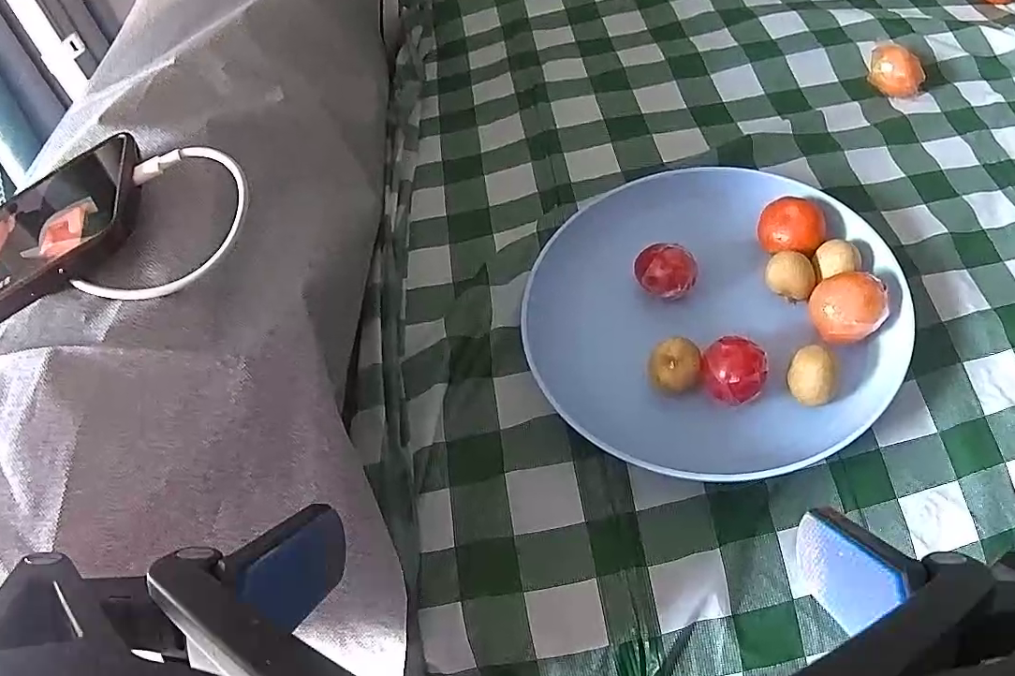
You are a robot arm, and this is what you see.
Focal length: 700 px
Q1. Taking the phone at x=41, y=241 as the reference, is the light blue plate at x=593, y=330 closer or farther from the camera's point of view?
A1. farther

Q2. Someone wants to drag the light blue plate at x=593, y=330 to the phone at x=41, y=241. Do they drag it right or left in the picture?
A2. left

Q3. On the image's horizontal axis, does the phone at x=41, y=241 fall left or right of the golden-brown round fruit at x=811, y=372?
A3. left

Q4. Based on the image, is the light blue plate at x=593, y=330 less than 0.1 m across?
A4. no

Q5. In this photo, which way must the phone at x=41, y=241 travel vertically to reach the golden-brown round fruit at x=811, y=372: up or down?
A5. down

